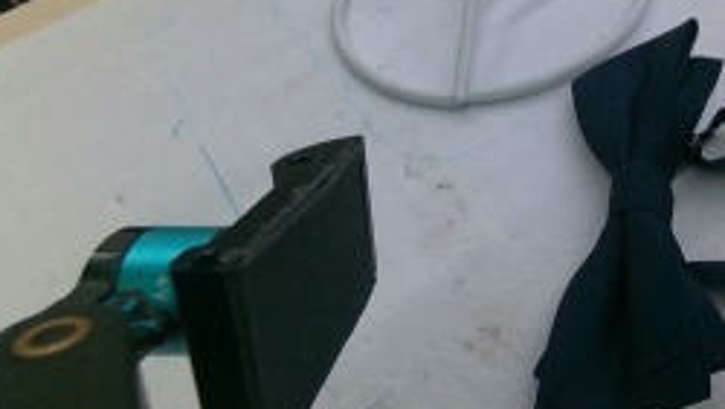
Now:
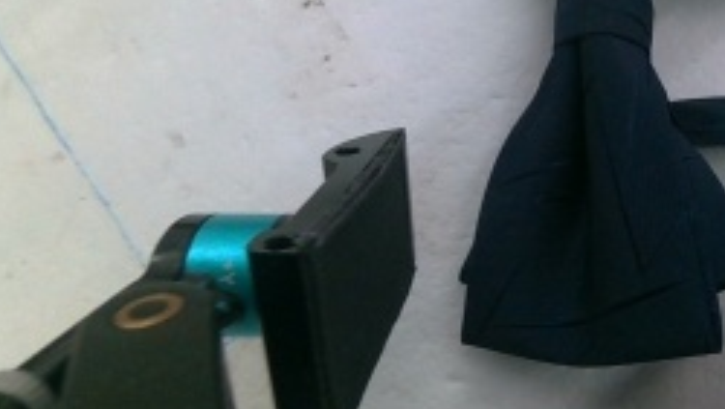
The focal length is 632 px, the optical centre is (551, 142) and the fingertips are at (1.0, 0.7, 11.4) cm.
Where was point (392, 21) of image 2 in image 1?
[498, 201]
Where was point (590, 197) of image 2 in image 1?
[628, 310]
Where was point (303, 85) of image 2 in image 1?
[433, 239]
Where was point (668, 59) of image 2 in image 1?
[685, 234]
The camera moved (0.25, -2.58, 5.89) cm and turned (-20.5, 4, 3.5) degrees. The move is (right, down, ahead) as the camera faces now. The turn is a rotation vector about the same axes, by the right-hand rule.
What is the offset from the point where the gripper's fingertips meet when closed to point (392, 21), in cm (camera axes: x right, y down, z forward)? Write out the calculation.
In image 1: (498, 201)
Lens distortion: small
Corrected for the turn = (498, 201) rotated by (20.5, -4, -3.5) degrees = (447, -25)
Parallax in x = 447 - 392 = 55 px
Pixels from centre = 447 - 551 = -104 px
Depth = (focal length · move right - pixels from centre · move ahead) / parallax = (632 · 0.25 - (-104) · 5.89) / 55 = (158 - (-612.56)) / 55 = 770.56 / 55 = 14.0 cm
Right of the camera = (x - centre x) · depth / focal length = (392 - 551) · 14.0 / 632 = -3.5 cm
Down from the camera = (y - centre y) · depth / focal length = (21 - 142) · 14.0 / 632 = -2.7 cm
Offset = (right, down, depth) - fingertips = (-3.5, -2.7, 14.0) - (1.0, 0.7, 11.4) = (-4.5, -3.4, 2.6) cm
Between the fingers? no
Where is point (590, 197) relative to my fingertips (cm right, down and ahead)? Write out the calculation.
In image 1: (628, 310)
Lens distortion: small
Corrected for the turn = (628, 310) rotated by (20.5, -4, -3.5) degrees = (585, 76)
Parallax in y = 76 - 197 = -121 px
Pixels from centre = 76 - 142 = -66 px
Depth = (focal length · move down - pixels from centre · move ahead) / parallax = (632 · (-2.58) - (-66) · 5.89) / (-121) = (-1630.56 - (-388.74)) / (-121) = -1241.82 / (-121) = 10.3 cm
Right of the camera = (x - centre x) · depth / focal length = (590 - 551) · 10.3 / 632 = 0.6 cm
Down from the camera = (y - centre y) · depth / focal length = (197 - 142) · 10.3 / 632 = 0.9 cm
Offset = (right, down, depth) - fingertips = (0.6, 0.9, 10.3) - (1.0, 0.7, 11.4) = (-0.4, 0.2, -1.1) cm
Between the fingers? yes
